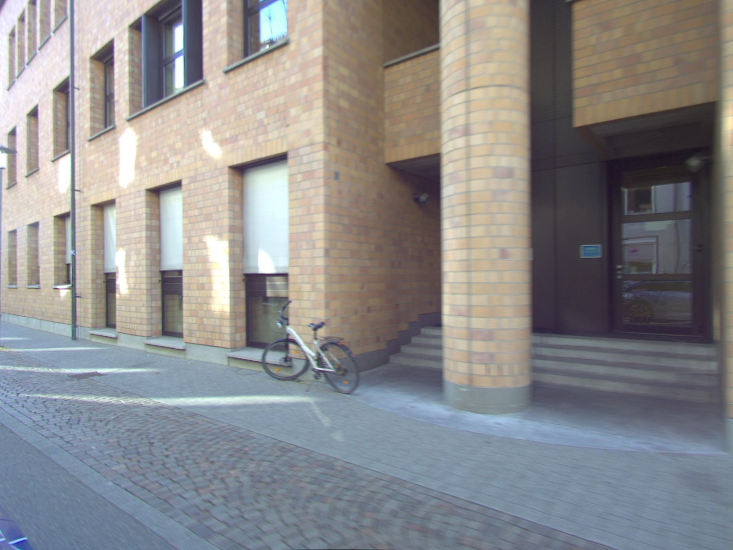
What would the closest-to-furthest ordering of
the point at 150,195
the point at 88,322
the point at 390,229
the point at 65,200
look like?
the point at 390,229, the point at 150,195, the point at 88,322, the point at 65,200

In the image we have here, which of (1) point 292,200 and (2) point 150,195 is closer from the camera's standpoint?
(1) point 292,200

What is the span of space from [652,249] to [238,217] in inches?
372

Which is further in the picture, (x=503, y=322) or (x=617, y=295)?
(x=617, y=295)

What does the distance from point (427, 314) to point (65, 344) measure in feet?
29.7

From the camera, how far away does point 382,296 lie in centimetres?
778

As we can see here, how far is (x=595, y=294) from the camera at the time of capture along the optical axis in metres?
8.07

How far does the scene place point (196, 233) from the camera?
27.6 feet

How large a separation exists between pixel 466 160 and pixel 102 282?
1052 centimetres

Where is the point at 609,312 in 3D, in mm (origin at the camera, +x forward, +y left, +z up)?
(7868, -4050, -615)

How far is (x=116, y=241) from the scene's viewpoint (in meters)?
10.5

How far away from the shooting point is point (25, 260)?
1537cm

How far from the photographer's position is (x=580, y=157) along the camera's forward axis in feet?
27.0

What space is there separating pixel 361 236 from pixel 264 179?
198 centimetres

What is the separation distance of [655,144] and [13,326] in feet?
66.7

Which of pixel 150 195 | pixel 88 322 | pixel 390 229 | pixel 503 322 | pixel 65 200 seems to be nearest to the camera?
pixel 503 322

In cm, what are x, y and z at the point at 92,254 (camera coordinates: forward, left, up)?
(1163, 718, 53)

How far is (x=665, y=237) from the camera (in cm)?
1086

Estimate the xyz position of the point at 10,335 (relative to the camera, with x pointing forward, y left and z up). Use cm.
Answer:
(1359, 1100, -182)

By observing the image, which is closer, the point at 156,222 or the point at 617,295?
the point at 617,295

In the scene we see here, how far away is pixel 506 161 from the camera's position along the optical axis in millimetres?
5092

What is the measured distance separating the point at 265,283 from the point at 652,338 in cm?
612

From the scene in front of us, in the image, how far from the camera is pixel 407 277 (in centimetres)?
844
